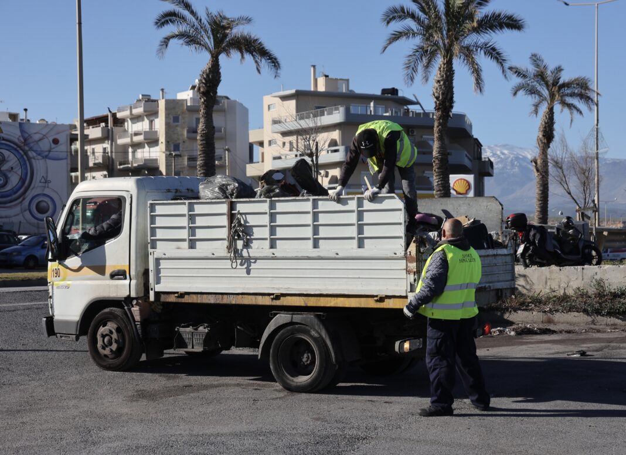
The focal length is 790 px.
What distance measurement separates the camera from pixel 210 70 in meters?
28.1

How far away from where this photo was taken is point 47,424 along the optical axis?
7152 millimetres

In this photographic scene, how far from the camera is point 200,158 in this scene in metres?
27.7

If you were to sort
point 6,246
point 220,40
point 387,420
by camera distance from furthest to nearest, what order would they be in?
point 6,246 > point 220,40 > point 387,420

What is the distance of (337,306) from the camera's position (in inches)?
318

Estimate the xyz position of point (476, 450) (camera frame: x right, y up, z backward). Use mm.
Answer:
(1259, -1712, -6062)

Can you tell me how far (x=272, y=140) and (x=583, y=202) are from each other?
30.8m

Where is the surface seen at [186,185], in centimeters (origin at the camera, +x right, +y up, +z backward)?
(-168, 56, -1045)

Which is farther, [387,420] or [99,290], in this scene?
[99,290]

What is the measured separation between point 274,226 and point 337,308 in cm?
111

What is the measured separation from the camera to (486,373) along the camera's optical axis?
9.55 metres

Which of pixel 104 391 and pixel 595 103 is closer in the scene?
pixel 104 391

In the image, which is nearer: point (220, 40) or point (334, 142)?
point (220, 40)

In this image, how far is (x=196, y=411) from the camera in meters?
7.62

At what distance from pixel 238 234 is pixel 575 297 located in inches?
312

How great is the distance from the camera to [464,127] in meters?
68.9

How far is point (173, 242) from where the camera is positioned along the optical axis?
9188 millimetres

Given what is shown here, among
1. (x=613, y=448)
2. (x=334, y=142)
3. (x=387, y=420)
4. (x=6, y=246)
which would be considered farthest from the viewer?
(x=334, y=142)

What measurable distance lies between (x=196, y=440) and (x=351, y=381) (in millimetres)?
3215

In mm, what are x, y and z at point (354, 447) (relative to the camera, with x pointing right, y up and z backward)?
(325, -1731, -6195)

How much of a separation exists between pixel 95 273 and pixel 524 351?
20.0ft

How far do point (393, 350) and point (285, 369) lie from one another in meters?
1.18

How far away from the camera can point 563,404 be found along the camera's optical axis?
7680mm
